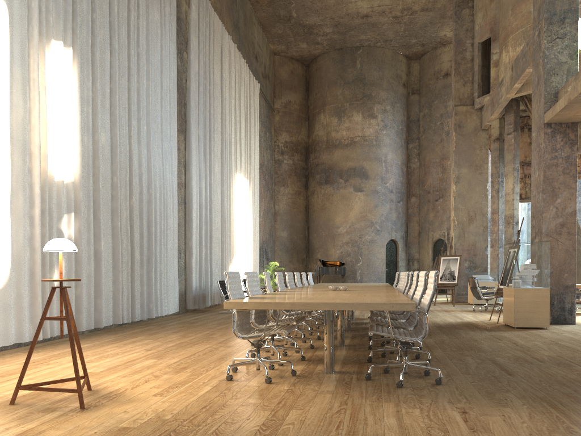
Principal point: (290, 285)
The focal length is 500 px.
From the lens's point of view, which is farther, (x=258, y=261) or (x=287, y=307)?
(x=258, y=261)

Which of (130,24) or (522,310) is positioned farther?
(130,24)

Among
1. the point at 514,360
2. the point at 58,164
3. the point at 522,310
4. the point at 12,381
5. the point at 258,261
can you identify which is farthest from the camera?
the point at 258,261

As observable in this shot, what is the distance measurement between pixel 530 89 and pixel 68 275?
39.4ft

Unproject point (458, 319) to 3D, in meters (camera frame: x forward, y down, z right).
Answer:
(10.73, 0.73, 3.62)

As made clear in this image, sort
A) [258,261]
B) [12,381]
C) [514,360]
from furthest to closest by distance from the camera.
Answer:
[258,261] > [514,360] > [12,381]

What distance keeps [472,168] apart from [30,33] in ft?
44.4

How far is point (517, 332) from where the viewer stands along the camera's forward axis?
835cm

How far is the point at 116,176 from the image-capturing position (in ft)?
29.4

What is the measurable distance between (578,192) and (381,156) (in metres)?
9.82

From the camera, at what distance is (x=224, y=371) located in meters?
5.10

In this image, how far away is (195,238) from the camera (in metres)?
13.1

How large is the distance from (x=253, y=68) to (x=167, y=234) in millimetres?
11696

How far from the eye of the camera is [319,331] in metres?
8.53

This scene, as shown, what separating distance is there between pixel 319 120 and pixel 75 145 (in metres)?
18.2

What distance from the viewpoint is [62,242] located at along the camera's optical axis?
384cm

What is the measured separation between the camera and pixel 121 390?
4.29m

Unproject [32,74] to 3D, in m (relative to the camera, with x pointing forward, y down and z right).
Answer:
(6.83, -2.88, -3.54)

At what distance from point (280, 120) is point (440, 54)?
26.3 ft

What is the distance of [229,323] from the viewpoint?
9913 mm

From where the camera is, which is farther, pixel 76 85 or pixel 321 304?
pixel 76 85

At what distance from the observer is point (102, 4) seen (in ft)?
28.2

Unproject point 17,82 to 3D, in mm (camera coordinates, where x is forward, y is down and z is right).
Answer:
(6525, -2661, -3568)
